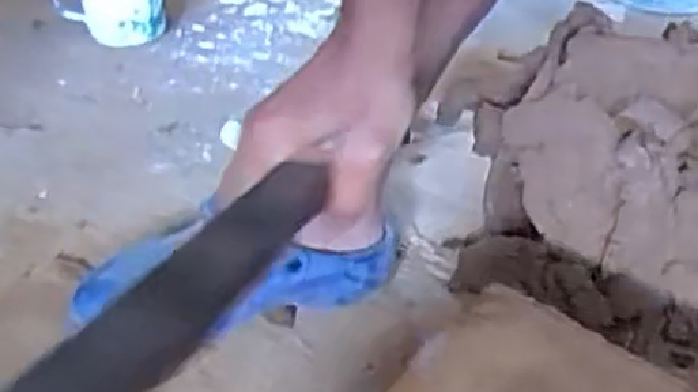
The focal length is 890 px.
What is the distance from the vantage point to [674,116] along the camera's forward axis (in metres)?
0.64

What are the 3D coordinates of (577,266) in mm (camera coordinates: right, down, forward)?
(180, 55, 697)

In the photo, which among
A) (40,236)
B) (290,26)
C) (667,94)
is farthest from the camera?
(290,26)

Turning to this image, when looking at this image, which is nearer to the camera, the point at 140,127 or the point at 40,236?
the point at 40,236

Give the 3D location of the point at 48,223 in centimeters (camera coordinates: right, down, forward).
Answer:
(-27.9, 2.6, 84.0)

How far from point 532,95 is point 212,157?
0.38m

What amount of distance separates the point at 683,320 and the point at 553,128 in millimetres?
175

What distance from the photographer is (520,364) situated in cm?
50.4

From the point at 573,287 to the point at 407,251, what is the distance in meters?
0.15

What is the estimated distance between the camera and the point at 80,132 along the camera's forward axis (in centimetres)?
95.7

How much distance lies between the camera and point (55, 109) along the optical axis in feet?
3.29

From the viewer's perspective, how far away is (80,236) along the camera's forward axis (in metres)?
0.82

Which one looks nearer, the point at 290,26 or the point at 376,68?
the point at 376,68

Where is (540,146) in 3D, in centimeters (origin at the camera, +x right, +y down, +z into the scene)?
(14.9, -3.9, 68.7)

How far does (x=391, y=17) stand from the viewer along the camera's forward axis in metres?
0.48

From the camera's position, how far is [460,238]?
80.2cm

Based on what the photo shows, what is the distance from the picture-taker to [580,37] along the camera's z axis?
670 mm

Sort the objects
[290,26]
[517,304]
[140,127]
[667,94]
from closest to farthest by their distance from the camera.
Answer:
[517,304], [667,94], [140,127], [290,26]

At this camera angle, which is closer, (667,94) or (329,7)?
(667,94)

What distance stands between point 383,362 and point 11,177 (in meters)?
0.44

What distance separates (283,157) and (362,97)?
5.4 centimetres

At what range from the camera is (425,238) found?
0.80 meters

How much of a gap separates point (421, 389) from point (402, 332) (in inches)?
8.32
